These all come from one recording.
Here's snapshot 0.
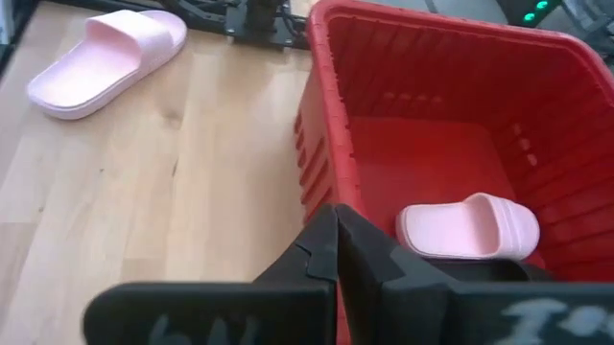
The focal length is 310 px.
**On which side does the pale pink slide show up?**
Right

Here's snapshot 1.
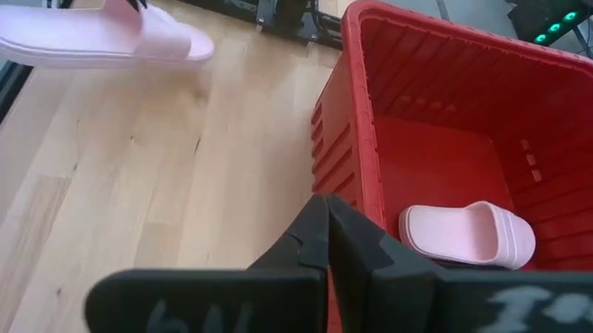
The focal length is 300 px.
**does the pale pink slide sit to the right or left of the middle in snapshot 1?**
Right

